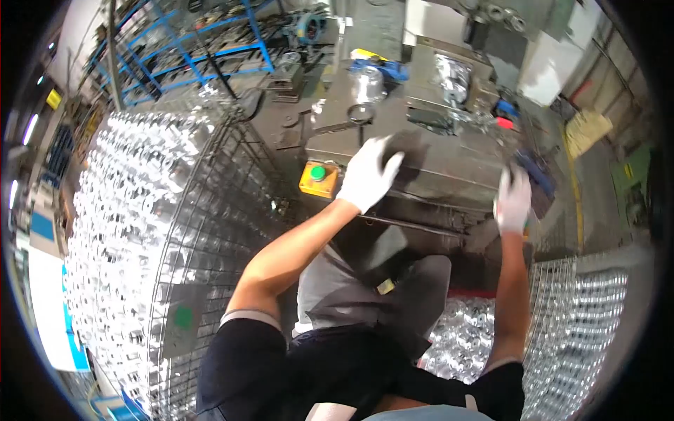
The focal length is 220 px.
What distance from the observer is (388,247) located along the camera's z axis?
3.562ft

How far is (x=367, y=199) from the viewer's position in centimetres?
35.6

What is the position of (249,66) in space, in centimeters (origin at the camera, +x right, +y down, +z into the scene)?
(-80.1, -121.9, 162.8)

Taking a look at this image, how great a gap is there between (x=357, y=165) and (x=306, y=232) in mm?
149

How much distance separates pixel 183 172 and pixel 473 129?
0.682 meters

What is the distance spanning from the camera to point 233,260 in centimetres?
66.3

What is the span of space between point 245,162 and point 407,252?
0.858 metres

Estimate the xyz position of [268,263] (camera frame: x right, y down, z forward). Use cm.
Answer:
(-10.6, 10.5, 32.2)

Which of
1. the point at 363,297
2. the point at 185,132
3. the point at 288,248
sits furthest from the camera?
the point at 363,297

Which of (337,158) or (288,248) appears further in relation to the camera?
(337,158)

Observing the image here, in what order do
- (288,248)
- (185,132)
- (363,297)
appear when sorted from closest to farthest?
(288,248) → (185,132) → (363,297)

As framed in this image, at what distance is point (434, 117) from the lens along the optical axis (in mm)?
1273

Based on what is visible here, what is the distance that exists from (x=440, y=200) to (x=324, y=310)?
1.459 ft

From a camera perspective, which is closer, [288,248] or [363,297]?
[288,248]

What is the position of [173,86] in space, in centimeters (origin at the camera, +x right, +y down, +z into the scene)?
(-184.8, -126.9, 169.6)

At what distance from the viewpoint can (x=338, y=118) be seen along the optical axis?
1.695ft

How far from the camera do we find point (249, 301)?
0.278 m

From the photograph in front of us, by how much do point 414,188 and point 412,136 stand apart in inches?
5.77

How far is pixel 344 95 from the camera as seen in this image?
54.4 cm

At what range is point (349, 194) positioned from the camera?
0.371 metres

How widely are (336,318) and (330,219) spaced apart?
0.294 m

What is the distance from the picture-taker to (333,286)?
56.7 centimetres

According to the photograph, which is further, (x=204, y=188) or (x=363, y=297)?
(x=363, y=297)
